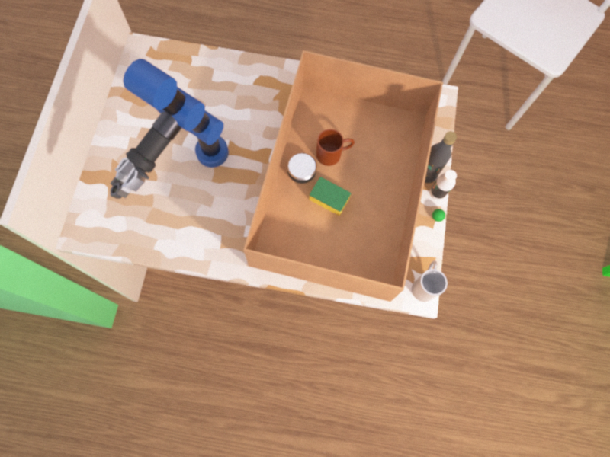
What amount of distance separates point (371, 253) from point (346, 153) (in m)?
0.314

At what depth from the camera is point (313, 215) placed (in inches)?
56.85

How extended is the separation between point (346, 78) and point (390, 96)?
0.144 m

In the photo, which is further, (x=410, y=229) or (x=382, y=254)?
(x=382, y=254)

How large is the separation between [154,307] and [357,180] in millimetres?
1145

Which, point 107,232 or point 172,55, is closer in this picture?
point 107,232

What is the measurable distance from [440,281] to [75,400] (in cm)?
155.5

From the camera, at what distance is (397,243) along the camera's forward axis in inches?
56.14

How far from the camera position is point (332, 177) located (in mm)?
1483

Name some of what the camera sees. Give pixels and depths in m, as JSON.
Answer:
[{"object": "can", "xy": [301, 167], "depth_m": 1.451}, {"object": "ball", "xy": [438, 215], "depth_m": 1.419}]

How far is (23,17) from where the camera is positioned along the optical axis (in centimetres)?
258.5

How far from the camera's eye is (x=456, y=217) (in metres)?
2.316

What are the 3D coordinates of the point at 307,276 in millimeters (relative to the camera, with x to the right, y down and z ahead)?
(7, 125, 1328)

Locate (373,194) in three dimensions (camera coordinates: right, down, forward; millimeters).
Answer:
(198, -99, 1469)

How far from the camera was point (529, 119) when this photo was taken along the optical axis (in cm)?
248.6

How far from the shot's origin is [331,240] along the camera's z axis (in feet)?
4.669

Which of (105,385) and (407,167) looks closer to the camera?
(407,167)

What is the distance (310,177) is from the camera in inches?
56.95
